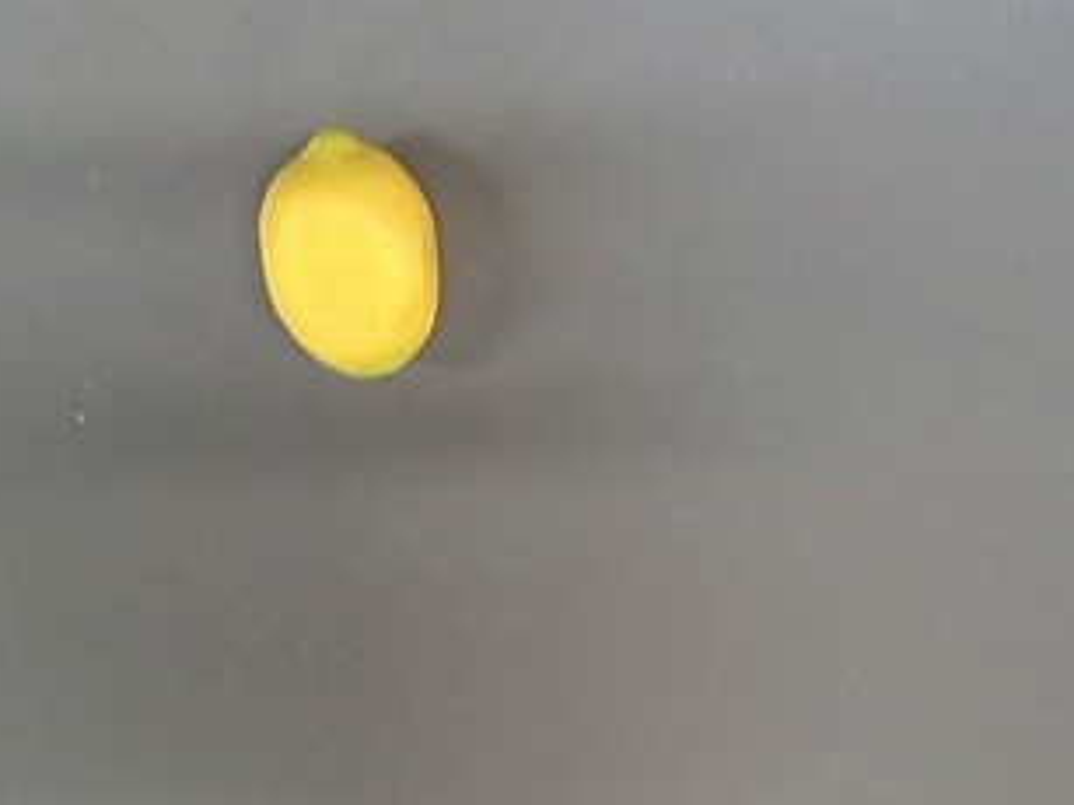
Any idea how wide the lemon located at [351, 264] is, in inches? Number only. 2.4
